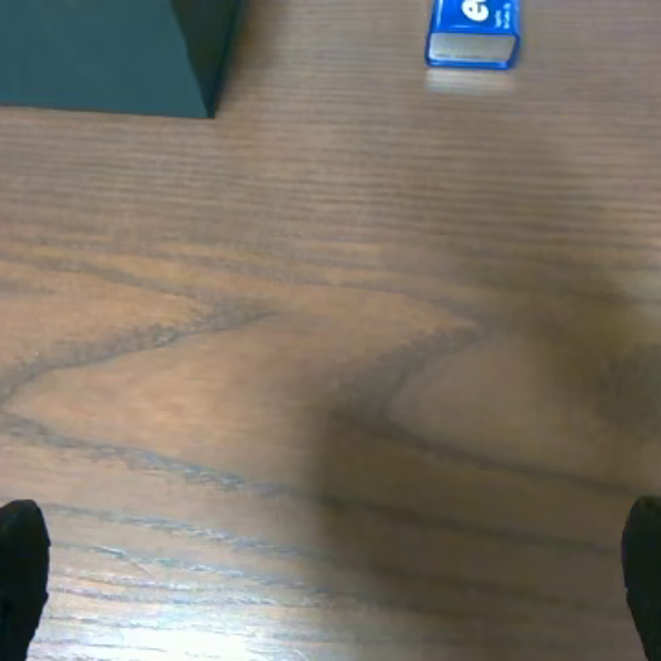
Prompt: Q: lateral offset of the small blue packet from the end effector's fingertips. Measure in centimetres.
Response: right: 6.0

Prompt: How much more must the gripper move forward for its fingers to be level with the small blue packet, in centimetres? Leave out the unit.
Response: 20.7

